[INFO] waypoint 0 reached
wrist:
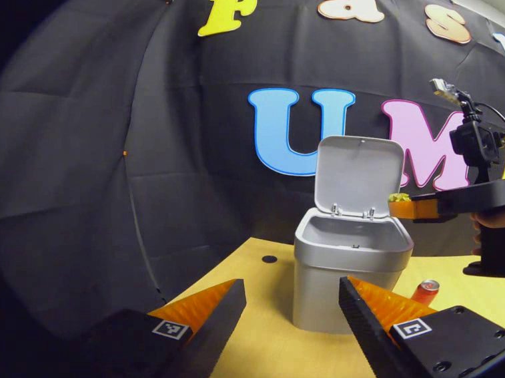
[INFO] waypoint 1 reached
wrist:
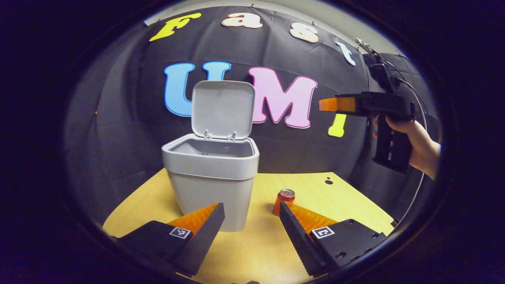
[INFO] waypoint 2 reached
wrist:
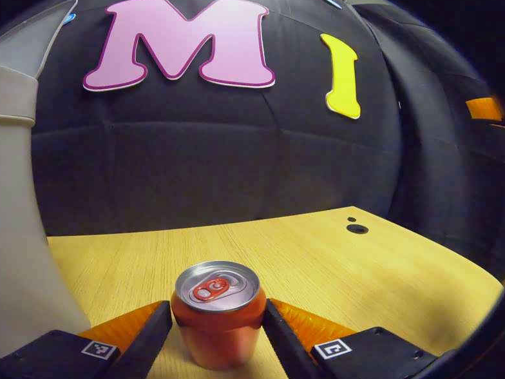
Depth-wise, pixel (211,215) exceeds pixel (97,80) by 219mm.
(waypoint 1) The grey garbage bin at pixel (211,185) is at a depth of 231mm.
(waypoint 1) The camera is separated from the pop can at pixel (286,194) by 391mm.
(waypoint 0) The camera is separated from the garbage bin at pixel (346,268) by 297mm.
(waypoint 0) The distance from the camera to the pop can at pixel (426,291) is 331mm.
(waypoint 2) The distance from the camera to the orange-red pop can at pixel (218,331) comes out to 90mm.
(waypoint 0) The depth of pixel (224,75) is 643mm.
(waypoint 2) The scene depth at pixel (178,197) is 407mm.
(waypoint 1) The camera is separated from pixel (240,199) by 253mm.
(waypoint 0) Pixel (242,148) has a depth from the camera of 724mm.
